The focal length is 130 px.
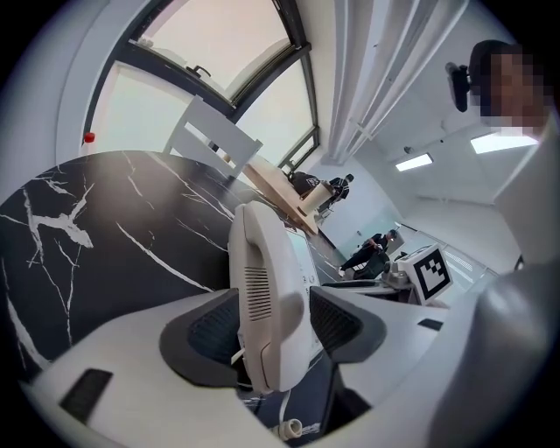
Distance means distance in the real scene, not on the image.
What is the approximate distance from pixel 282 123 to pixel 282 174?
0.82 meters

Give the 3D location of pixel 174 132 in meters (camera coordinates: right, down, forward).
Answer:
(-0.427, -0.383, 0.403)

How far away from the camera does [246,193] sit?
1.305 ft

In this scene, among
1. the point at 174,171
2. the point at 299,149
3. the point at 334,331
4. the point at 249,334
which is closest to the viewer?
the point at 334,331

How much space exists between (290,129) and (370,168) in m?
3.11

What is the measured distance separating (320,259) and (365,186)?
417.6 centimetres

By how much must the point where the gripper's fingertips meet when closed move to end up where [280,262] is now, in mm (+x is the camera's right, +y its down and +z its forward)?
(-5, -20, 0)

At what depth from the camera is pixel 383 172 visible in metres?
3.26

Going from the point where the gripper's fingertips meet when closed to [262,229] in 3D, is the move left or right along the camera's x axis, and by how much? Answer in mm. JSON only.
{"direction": "left", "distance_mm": 22}

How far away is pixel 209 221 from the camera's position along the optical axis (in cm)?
20.4

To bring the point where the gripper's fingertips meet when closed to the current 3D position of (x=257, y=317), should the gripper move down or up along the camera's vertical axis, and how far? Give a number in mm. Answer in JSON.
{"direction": "down", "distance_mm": 30}

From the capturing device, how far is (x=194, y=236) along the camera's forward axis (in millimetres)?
163

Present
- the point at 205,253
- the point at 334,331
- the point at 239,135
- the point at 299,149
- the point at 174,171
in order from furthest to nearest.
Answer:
the point at 299,149, the point at 239,135, the point at 174,171, the point at 205,253, the point at 334,331

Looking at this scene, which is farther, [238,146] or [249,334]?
[238,146]

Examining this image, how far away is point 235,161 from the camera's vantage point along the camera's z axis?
1.436ft

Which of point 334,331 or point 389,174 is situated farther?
point 389,174

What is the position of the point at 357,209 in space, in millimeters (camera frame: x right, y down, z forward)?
(2501, -453, 3735)

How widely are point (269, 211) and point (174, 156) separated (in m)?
0.29

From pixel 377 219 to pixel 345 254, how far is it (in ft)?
5.12

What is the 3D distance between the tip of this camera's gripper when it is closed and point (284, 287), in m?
0.01

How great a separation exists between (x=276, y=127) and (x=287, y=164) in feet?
4.33

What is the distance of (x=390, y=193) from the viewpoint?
3.34 metres

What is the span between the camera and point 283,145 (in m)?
2.02

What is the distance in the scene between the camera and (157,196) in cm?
15.5

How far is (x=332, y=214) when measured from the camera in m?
3.98

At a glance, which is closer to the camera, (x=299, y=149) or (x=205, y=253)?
(x=205, y=253)

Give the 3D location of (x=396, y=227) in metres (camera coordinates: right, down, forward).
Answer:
(3.923, 0.097, 3.468)
